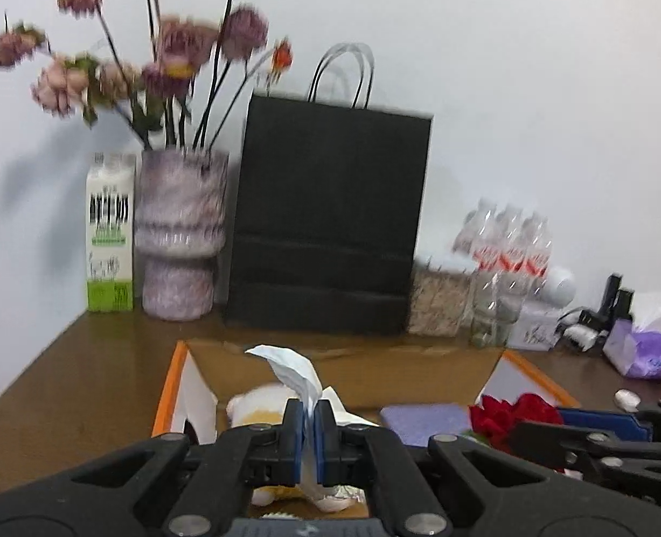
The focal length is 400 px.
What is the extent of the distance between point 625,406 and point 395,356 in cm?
37.7

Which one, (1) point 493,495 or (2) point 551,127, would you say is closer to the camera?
(1) point 493,495

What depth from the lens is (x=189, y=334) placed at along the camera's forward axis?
50.6 cm

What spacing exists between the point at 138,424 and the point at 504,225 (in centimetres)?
64.9

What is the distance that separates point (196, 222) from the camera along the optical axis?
20.11 inches

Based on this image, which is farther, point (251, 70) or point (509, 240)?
point (509, 240)

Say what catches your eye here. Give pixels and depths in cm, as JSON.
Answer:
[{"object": "brown wooden table", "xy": [70, 379], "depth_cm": 34.9}, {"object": "open orange cardboard box", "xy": [169, 385], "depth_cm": 25.3}, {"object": "green-and-white milk carton", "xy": [110, 233], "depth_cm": 51.5}, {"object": "crumpled white tissue", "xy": [293, 374], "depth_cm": 15.5}, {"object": "flat purple cloth", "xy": [425, 417], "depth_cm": 36.5}, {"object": "yellow-and-white plush toy", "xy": [258, 406], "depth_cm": 28.3}]

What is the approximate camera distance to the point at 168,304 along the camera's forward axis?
53.7 centimetres

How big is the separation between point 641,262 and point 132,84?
110.2 centimetres

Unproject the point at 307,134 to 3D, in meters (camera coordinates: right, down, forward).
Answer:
(-0.029, -0.180, 0.520)

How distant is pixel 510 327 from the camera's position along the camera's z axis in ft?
1.99

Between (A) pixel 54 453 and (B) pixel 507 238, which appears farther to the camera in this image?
(B) pixel 507 238

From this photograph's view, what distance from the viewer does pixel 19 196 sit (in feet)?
1.84

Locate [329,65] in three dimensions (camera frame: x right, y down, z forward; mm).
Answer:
(2, -330, 595)

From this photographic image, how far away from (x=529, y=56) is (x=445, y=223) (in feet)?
1.26

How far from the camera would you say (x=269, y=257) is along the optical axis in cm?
54.4

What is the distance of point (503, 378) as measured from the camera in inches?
15.21

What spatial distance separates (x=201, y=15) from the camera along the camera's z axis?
54.2 cm
